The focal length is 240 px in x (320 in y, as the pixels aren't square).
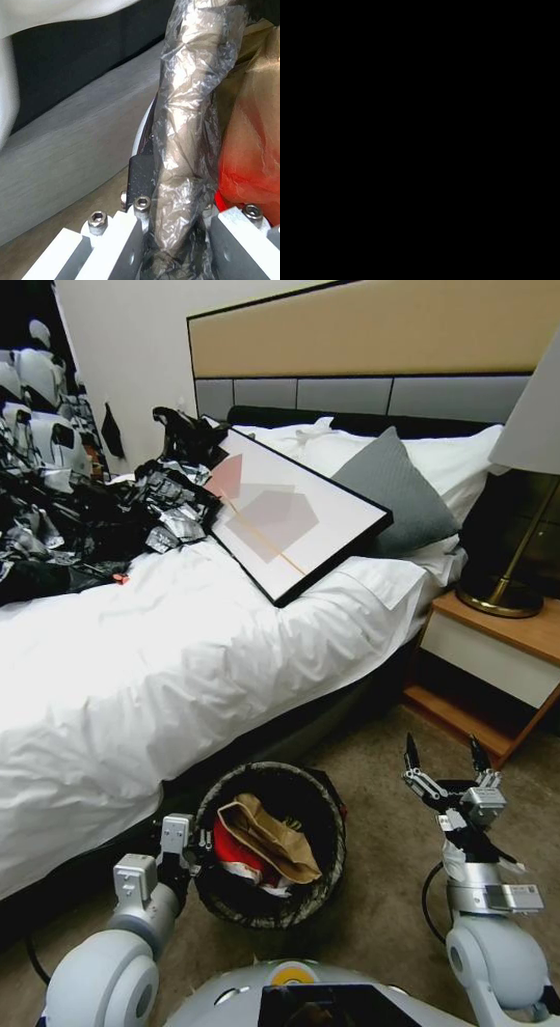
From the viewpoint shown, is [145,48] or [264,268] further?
[145,48]

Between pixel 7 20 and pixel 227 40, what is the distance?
0.143 m

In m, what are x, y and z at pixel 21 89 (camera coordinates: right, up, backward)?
(-0.141, 0.046, -0.279)

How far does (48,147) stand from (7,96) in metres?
0.159

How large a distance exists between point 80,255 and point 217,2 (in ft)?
0.304

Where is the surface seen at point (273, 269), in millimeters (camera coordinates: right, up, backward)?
(40, -29, -70)

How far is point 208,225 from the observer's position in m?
0.100

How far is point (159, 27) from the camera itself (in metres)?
0.424

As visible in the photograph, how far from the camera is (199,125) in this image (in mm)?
99

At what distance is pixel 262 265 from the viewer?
2.83 inches

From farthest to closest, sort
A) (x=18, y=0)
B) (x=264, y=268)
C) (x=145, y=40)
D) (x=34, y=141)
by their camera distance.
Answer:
(x=145, y=40)
(x=34, y=141)
(x=18, y=0)
(x=264, y=268)

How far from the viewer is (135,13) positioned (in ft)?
1.166

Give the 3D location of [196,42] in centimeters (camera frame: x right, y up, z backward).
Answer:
(2.4, 3.1, -9.8)

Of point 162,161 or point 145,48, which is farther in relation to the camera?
point 145,48

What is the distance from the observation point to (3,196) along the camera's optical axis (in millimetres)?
333

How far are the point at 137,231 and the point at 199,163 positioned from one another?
33mm

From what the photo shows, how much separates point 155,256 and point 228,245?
0.029 metres

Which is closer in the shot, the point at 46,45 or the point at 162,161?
the point at 162,161

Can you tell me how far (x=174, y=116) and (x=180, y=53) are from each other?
0.020m

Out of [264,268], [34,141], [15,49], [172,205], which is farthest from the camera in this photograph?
[34,141]

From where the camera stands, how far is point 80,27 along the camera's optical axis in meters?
0.293

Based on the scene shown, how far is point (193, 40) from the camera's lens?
0.098 m

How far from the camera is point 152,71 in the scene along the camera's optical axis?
41.2 centimetres
